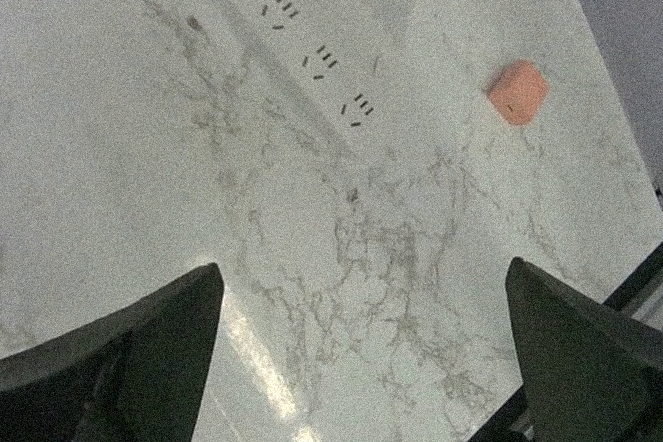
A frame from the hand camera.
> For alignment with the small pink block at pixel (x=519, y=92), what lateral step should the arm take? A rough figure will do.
5 inches to the right.
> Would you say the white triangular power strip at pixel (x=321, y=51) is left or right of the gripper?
It's left for the white triangular power strip at pixel (x=321, y=51).
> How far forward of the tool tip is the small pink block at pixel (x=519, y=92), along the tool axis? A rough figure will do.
The small pink block at pixel (x=519, y=92) is 12 inches ahead.
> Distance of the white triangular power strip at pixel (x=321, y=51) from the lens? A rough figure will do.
Roughly 14 inches.
